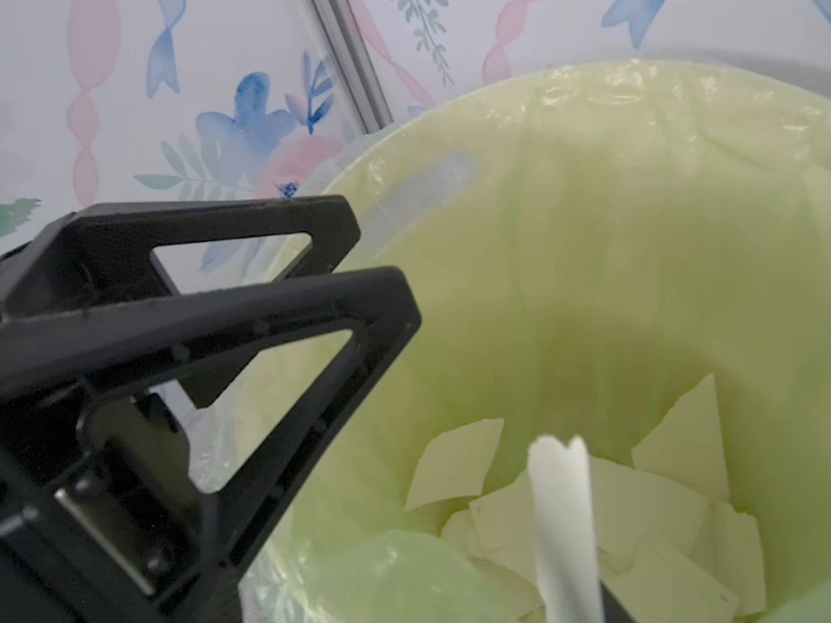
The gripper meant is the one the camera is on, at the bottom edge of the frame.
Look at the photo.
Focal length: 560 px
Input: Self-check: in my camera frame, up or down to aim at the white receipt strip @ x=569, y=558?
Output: Up.
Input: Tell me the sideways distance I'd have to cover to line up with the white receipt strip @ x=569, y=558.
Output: Right 24 millimetres.
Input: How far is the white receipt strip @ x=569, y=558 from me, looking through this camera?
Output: About 86 millimetres.
